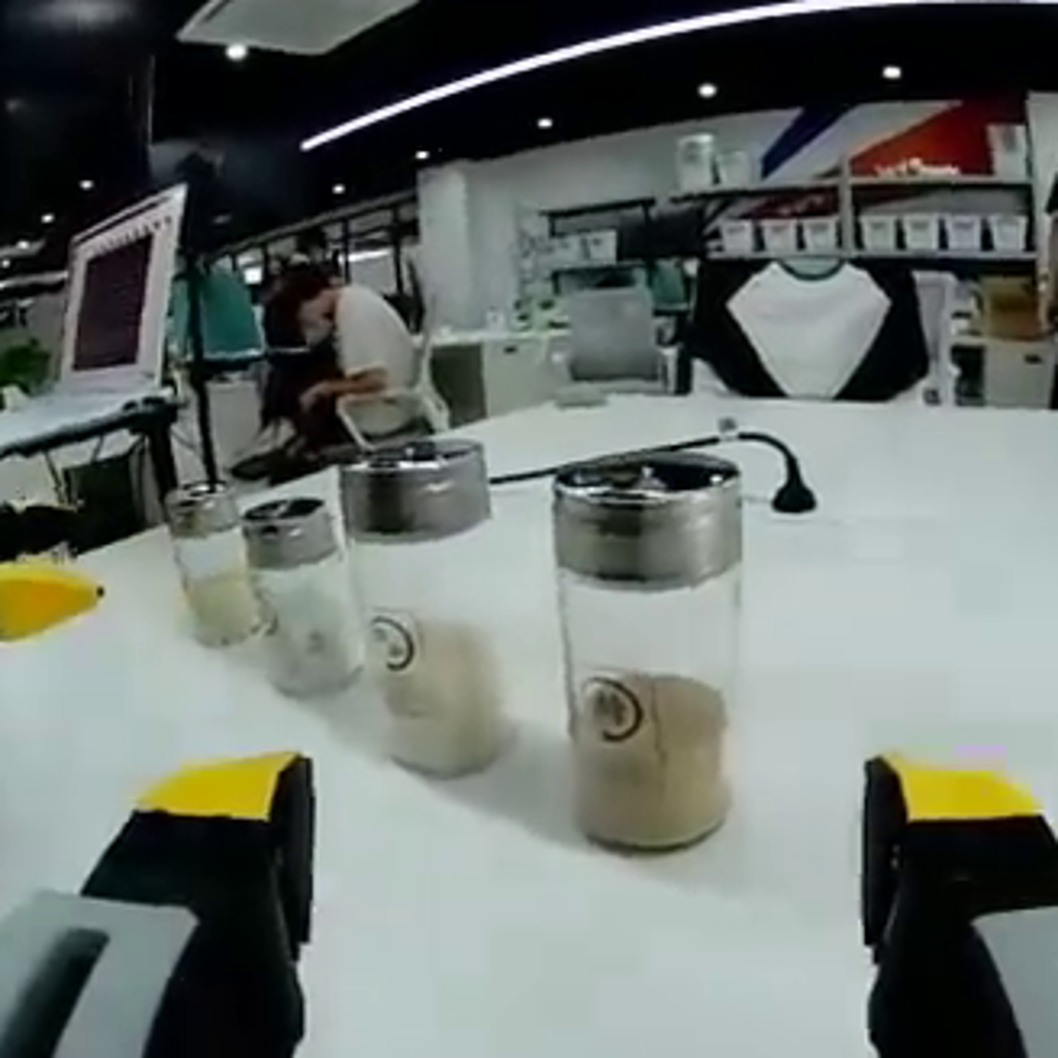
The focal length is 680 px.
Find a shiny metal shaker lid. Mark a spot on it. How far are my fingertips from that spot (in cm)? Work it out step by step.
Where the fingertips would meet: pixel (642, 738), depth ≈ 12.8 cm
Shiny metal shaker lid: pixel (653, 524), depth ≈ 16.8 cm
Ahead = object depth − fingertip depth = 16.8 − 12.8 = 4.0 cm
Right of the fingertips ≈ 0.5 cm
Down from the fingertips ≈ -4.0 cm
Total distance = √(ahead² + right² + down²) = √(4.0² + 0.5² + (-4.0)²) = 5.7 cm
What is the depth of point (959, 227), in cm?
403.9
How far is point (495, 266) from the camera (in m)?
6.24
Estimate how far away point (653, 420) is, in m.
0.96
